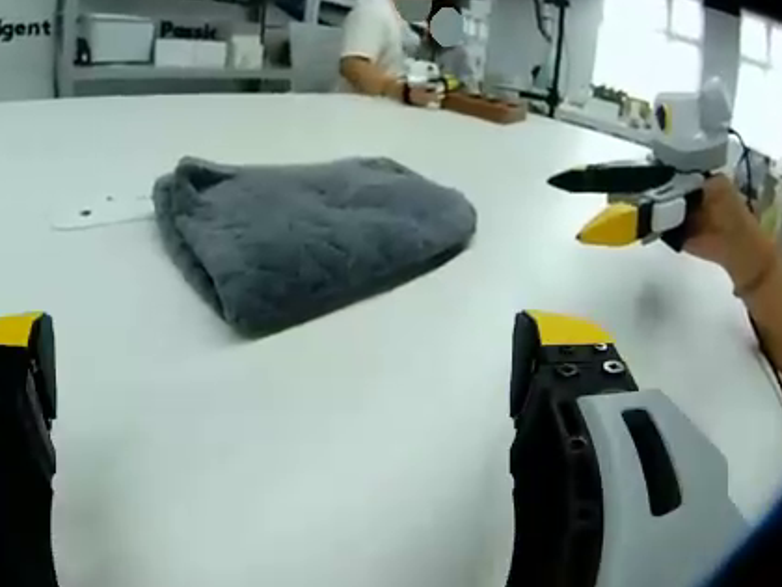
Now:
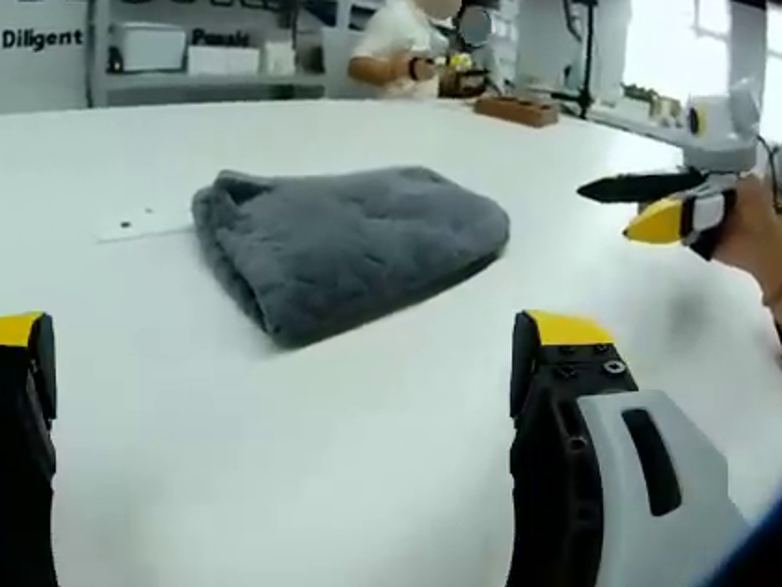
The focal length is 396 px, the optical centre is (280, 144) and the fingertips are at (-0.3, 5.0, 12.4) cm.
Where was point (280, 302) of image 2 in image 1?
[239, 291]
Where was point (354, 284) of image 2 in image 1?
[317, 273]
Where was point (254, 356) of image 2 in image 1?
[215, 345]
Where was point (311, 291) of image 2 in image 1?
[272, 280]
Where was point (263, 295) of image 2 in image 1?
[222, 283]
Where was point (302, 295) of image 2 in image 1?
[263, 284]
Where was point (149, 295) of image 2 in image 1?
[107, 283]
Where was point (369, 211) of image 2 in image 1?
[331, 201]
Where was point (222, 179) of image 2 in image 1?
[183, 165]
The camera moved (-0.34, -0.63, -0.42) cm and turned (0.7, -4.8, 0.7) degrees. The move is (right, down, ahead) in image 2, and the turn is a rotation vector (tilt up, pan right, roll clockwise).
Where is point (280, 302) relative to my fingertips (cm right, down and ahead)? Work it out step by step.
Same point in image 1: (239, 291)
Lens distortion: small
Without the rotation = (239, 291) rotated by (-0.7, 4.8, -0.7) degrees = (274, 296)
Shift in x = 274 - 280 = -6 px, too small to triangulate
Estimated depth ~ 20.5 cm
Right of the camera ~ 0.0 cm
Down from the camera ~ 8.7 cm
From the fingertips = (right, down, depth) - fingertips = (0.0, 8.7, 20.5) - (-0.3, 5.0, 12.4) = (0.3, 3.7, 8.1) cm
Would closing now pinch that exact spot? no
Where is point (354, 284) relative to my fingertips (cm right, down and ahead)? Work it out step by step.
Same point in image 1: (317, 273)
Lens distortion: small
Without the rotation = (317, 273) rotated by (-0.7, 4.8, -0.7) degrees = (353, 279)
Shift in y = 279 - 284 = -5 px, too small to triangulate
Estimated depth ~ 22.8 cm
Right of the camera ~ 4.5 cm
Down from the camera ~ 8.5 cm
From the fingertips = (right, down, depth) - fingertips = (4.5, 8.5, 22.8) - (-0.3, 5.0, 12.4) = (4.8, 3.5, 10.4) cm
Would closing now pinch that exact spot? no
